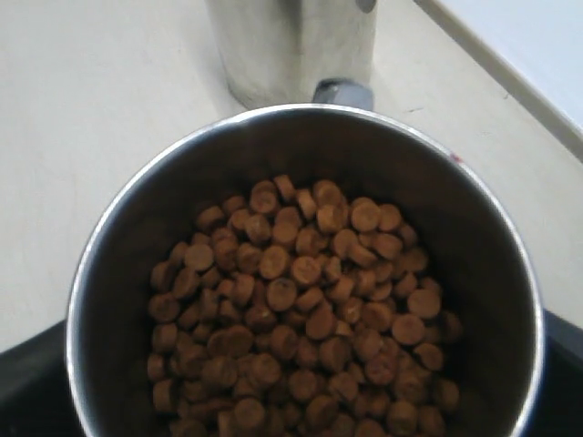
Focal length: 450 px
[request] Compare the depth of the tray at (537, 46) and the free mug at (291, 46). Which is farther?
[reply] the tray
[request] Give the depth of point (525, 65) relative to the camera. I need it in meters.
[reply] 0.237 m
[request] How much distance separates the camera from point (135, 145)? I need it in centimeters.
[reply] 22.8 cm
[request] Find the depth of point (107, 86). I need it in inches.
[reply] 9.9 in
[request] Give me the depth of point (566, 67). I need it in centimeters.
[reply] 23.5 cm
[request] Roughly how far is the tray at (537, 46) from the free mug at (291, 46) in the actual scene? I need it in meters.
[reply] 0.141 m
